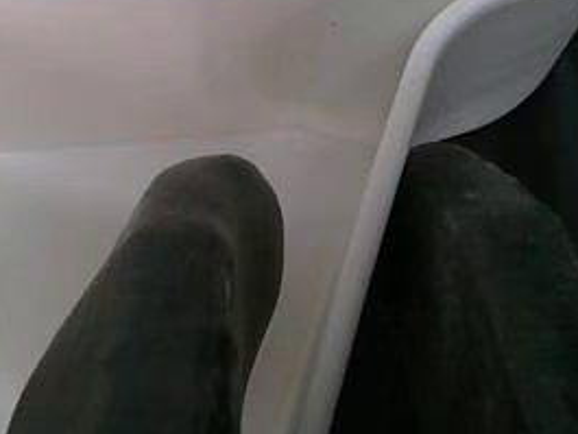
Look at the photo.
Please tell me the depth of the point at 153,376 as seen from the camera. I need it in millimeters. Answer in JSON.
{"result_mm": 61}
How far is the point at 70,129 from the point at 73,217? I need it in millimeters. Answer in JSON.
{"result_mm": 13}
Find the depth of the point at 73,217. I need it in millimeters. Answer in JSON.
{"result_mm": 130}
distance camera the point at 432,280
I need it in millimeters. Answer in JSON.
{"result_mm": 78}
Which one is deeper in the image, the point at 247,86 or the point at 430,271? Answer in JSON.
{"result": "point at 247,86"}
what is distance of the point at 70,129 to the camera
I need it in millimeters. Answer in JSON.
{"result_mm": 130}
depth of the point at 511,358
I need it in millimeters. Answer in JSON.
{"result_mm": 64}
